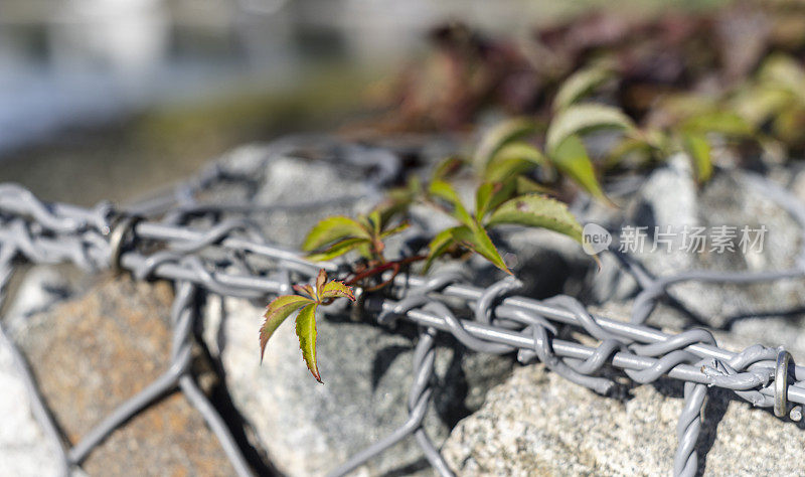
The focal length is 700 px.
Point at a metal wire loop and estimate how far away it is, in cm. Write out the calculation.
Location: (781, 383)
Edge pixels: (779, 417), (782, 348)
Apparent size = √((782 − 779)² + (417 − 348)²) = 69 px
Real size ≈ 2.1 cm
Depth = focal length × real size / apparent size = 700 × 2.1 / 69 = 21.3 cm
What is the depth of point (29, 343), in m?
0.315
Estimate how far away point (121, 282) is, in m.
0.300
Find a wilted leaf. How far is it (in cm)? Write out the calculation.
Location: (537, 215)
Edge pixels: (497, 208), (581, 225)
Apparent size = √((581 − 497)² + (225 − 208)²) = 86 px
Real size ≈ 3.3 cm
Depth = focal length × real size / apparent size = 700 × 3.3 / 86 = 26.9 cm
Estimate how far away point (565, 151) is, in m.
0.355
